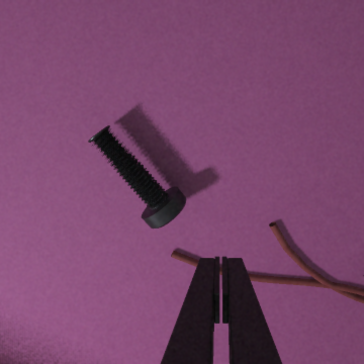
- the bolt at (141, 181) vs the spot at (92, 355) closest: bolt at (141, 181)
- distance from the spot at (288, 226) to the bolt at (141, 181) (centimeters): 13.8
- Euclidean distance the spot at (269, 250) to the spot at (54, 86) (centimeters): 22.9
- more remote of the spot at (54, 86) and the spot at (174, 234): spot at (174, 234)
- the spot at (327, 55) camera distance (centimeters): 17.5
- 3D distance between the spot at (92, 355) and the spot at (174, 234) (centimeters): 22.0
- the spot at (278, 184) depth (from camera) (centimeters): 22.1
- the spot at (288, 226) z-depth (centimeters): 23.7
